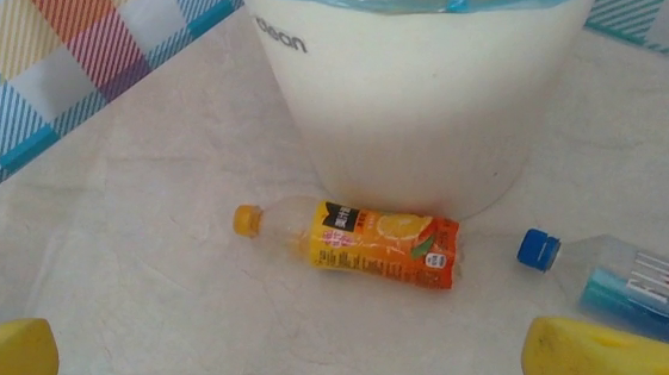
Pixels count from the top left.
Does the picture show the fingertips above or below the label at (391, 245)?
The fingertips appear below the label at (391, 245) in the picture.
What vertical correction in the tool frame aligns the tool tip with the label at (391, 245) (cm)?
The gripper should go 15.3 cm down.
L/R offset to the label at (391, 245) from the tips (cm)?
8.6 cm right, roughly.
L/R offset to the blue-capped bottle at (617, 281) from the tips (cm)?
23.9 cm right, roughly.
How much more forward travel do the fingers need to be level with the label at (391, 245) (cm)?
24.5 cm along the approach axis.
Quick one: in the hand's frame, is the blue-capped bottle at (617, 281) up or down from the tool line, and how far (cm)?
Shift 14.9 cm down.
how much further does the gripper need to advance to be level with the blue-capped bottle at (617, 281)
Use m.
Estimated 0.196 m.
